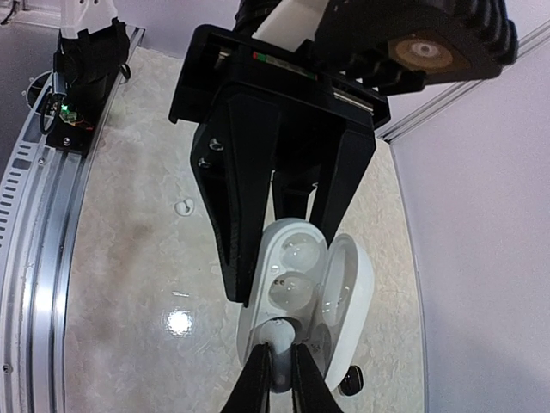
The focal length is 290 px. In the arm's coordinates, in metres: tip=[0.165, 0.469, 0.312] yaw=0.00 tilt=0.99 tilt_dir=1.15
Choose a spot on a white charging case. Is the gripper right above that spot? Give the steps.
White charging case: at (312, 286)
Spot straight below the gripper: (279, 356)
Offset right in the image ≈ 0.010 m
Offset up in the image ≈ 0.025 m
Image right, in the arm's axes = (cos(yaw), sin(yaw)) = (cos(0.00), sin(0.00)) = (1.000, 0.000)
Image up, in the arm's axes = (-sin(yaw), cos(yaw)) = (0.000, 1.000)
Move = offset right × image right + offset up × image up = 0.010 × (1.000, 0.000) + 0.025 × (0.000, 1.000) = (0.010, 0.025) m
New position = tip + move = (0.165, 0.469) + (0.010, 0.025) = (0.175, 0.494) m
Length of the move = √(0.010² + 0.025²) = 0.027 m
Lined up (within 0.02 m)? 0.027 ≥ 0.02, so no
